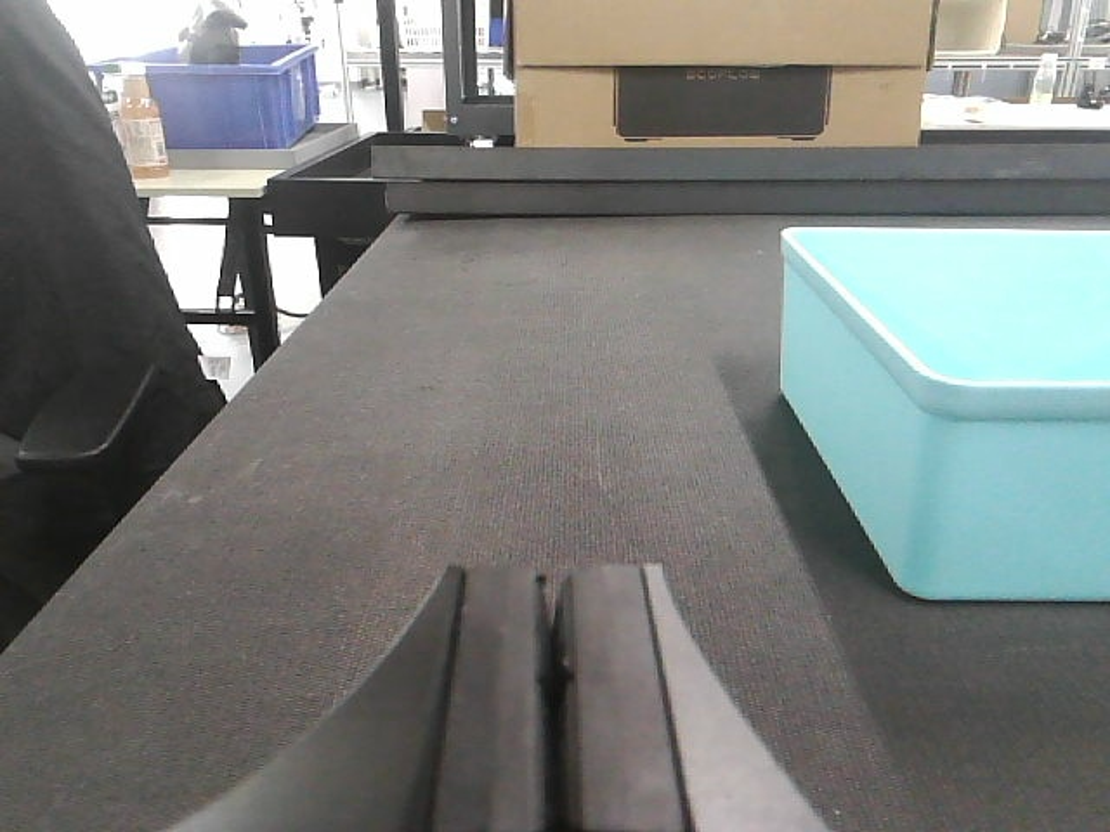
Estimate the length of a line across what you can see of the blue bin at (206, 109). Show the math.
Real span ~ 14.3 cm
Edges: (206, 65), (206, 148)
Span in the image = 148 - 65 = 83 px
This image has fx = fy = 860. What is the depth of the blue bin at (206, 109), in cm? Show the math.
Distance from the camera = focal length * real span / span in the image = 860 * 14.3 / 83 = 148.2 cm
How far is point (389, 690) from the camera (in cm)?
8.3
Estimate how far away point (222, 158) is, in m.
1.56
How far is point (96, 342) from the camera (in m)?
0.95
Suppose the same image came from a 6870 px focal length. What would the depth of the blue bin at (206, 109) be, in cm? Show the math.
Distance from the camera = focal length * real span / span in the image = 6870 * 14.3 / 83 = 1183.6 cm
